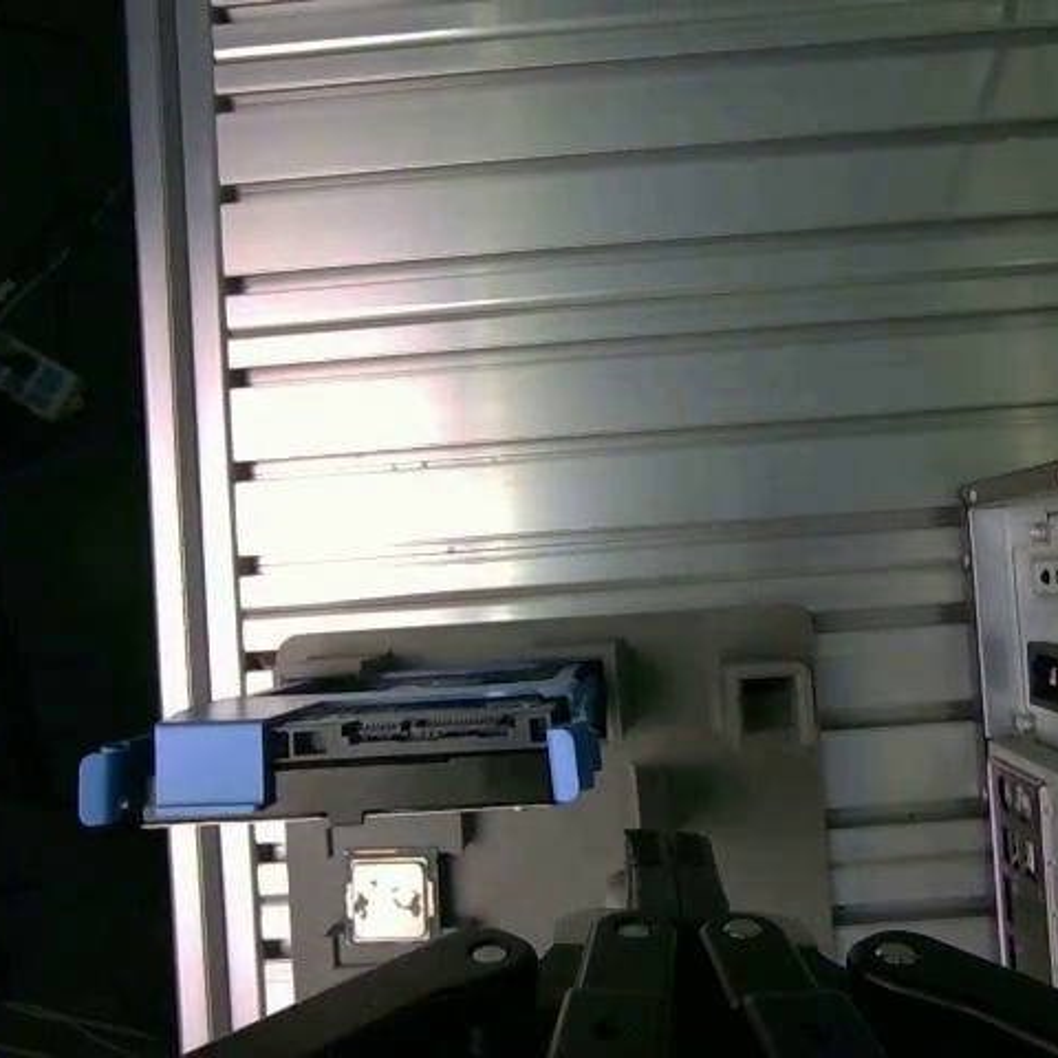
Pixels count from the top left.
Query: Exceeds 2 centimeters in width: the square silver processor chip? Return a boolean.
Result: true
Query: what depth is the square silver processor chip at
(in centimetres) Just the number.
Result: 33.8
